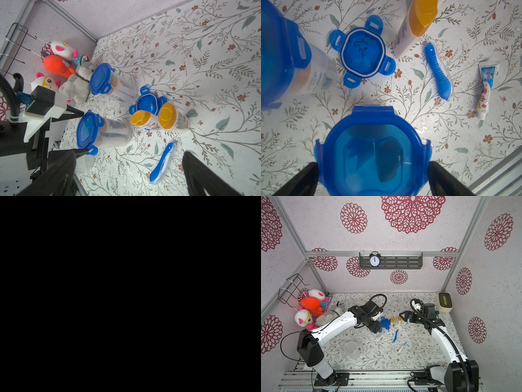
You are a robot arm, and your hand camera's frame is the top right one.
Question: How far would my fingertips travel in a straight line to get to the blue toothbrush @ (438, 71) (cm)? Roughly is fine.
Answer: 20 cm

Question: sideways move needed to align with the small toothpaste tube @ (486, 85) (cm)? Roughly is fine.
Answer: right 21 cm

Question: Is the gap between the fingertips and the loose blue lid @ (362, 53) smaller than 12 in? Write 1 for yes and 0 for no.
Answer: 1

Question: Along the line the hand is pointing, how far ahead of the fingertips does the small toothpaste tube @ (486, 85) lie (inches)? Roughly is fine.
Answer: 6 in

